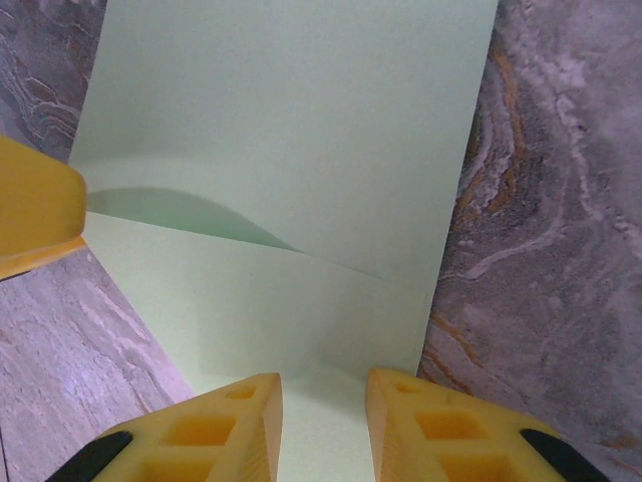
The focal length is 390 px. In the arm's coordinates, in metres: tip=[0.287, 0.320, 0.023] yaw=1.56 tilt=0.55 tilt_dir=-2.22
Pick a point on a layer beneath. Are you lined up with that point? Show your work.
Layer beneath: pixel (291, 131)
Where the gripper would land: (335, 381)
Offset right in the image ≈ -0.009 m
Offset up in the image ≈ 0.061 m
Image right, in the arm's axes = (cos(yaw), sin(yaw)) = (cos(1.56), sin(1.56)) = (0.011, 1.000)
Image up, in the arm's axes = (-sin(yaw), cos(yaw)) = (-1.000, 0.011)
Move = offset right × image right + offset up × image up = -0.009 × (0.011, 1.000) + 0.061 × (-1.000, 0.011) = (-0.061, -0.008) m
Target = tip + move = (0.287, 0.320) + (-0.061, -0.008) = (0.226, 0.312) m
Length of the move = √((-0.061)² + (-0.008)²) = 0.062 m
Lined up (within 0.02 m)? 0.062 ≥ 0.02, so no
